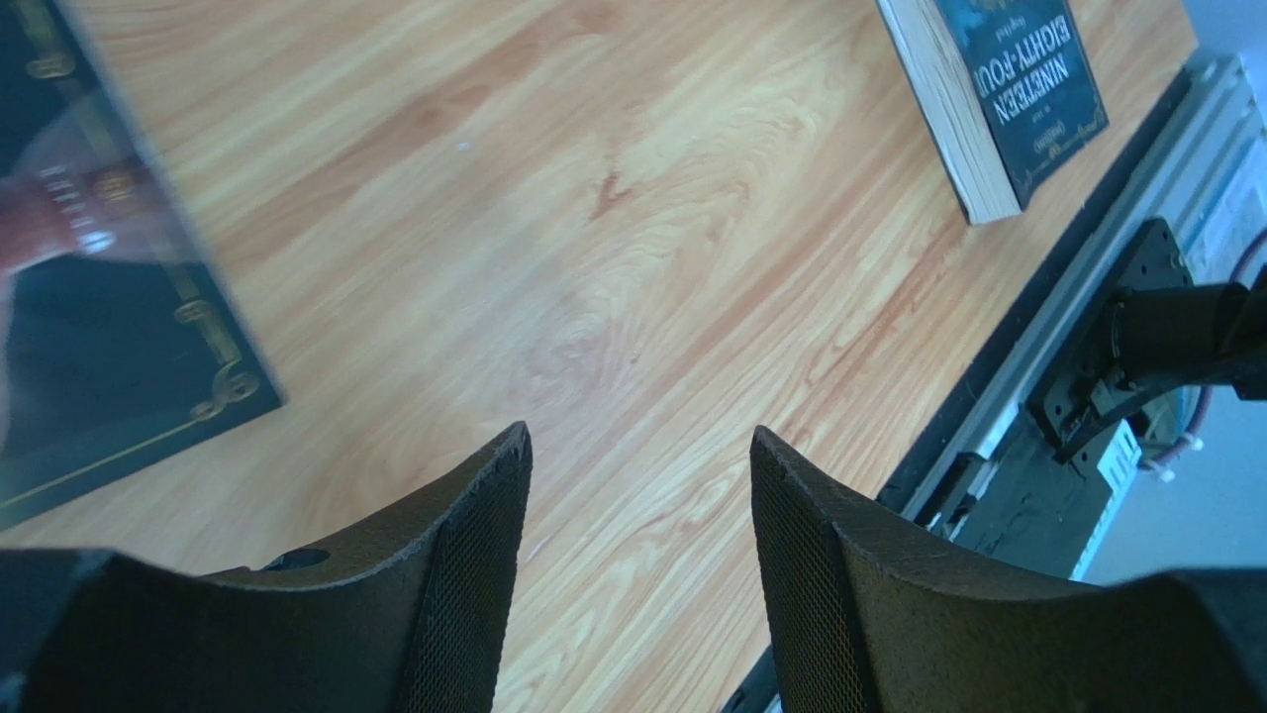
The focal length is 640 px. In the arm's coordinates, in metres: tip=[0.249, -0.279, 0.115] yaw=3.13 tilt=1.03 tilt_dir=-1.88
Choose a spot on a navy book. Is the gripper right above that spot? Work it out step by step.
Navy book: pixel (134, 377)
Where the gripper would land: (518, 431)
Gap right in the image ≈ -0.117 m
Gap up in the image ≈ 0.016 m
Image right, in the arm's axes = (cos(yaw), sin(yaw)) = (cos(3.13), sin(3.13)) = (-1.000, 0.012)
Image up, in the arm's axes = (-sin(yaw), cos(yaw)) = (-0.012, -1.000)
Move = gap right · image right + gap up · image up = -0.117 · (-1.000, 0.012) + 0.016 · (-0.012, -1.000) = (0.117, -0.017) m
Goal = tip + move = (0.249, -0.279) + (0.117, -0.017) = (0.366, -0.296) m
Length of the move = √(0.117² + (-0.017)²) = 0.118 m
Lined up (within 0.02 m)? 0.118 ≥ 0.02, so no
